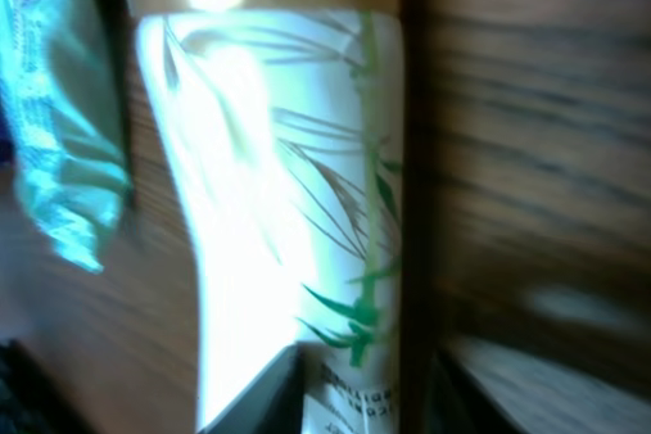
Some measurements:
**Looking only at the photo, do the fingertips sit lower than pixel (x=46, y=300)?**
Yes

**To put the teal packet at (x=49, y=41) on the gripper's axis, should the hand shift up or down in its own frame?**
Up

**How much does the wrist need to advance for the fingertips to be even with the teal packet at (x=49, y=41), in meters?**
About 0.071 meters

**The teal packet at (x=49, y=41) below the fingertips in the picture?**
No

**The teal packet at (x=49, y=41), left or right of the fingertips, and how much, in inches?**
Left: 4.0 inches

